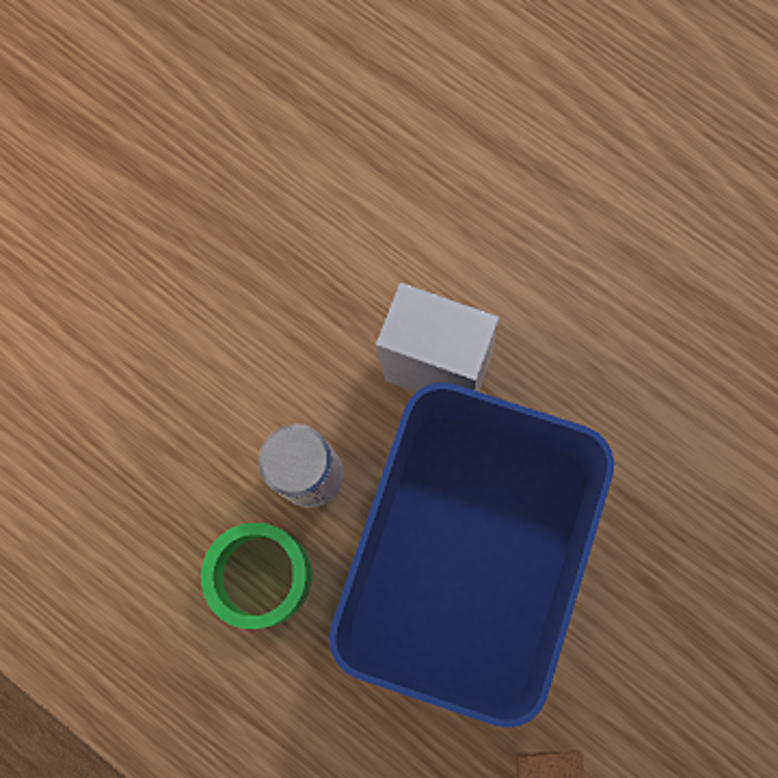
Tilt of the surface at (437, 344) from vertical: 90 deg
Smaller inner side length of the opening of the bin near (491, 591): 18 cm
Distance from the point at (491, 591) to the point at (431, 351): 26 cm
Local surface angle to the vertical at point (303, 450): 90 deg
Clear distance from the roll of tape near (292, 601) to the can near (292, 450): 3 cm
